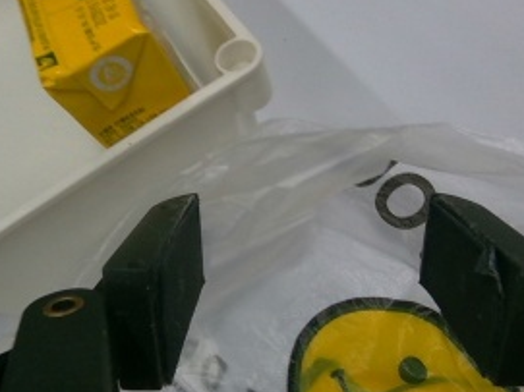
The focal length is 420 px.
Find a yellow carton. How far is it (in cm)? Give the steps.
Location: (97, 58)
Opposite edges: (41, 78), (139, 12)
Apparent size = sqrt((139 - 41)^2 + (78 - 12)^2) = 118 px
True size ≈ 3.9 cm
Depth = focal length * true size / apparent size = 420 * 3.9 / 118 = 13.9 cm
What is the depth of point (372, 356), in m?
0.185
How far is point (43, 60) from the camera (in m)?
0.139
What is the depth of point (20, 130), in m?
0.277
